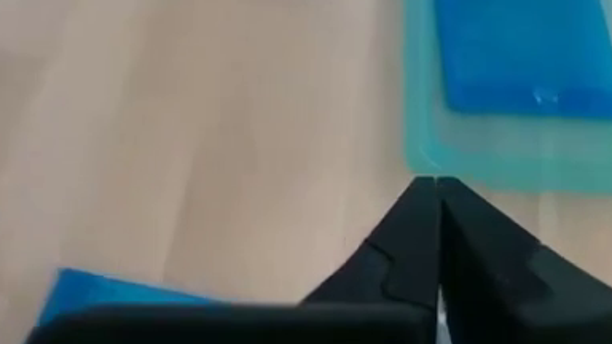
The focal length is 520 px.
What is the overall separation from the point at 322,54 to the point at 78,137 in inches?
5.99

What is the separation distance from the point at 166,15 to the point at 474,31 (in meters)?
0.208

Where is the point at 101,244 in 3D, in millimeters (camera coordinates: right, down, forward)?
(-104, 37, 291)

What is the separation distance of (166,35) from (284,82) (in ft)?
0.258

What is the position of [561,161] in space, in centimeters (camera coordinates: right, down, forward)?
(17.6, -0.6, 33.4)

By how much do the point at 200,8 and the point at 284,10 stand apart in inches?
2.15

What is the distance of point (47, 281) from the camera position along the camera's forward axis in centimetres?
28.2

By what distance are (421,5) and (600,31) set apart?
142mm

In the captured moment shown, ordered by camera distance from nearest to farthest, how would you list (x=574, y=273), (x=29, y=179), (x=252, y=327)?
(x=252, y=327) → (x=574, y=273) → (x=29, y=179)

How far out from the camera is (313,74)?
0.336 metres

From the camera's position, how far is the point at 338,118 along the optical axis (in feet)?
1.076

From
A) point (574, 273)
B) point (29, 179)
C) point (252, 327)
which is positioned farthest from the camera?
point (29, 179)

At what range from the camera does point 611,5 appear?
1.245ft

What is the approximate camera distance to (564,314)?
54mm

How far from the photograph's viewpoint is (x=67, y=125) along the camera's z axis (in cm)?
31.0

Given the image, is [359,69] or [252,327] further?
[359,69]

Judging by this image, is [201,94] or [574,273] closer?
[574,273]

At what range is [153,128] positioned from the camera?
31.4cm

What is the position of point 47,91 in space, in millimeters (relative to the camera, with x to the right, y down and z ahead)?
(-146, -47, 315)

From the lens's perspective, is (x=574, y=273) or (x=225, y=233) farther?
(x=225, y=233)

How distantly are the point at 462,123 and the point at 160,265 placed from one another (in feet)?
0.667

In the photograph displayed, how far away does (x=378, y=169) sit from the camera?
1.048 feet

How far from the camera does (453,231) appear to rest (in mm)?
84
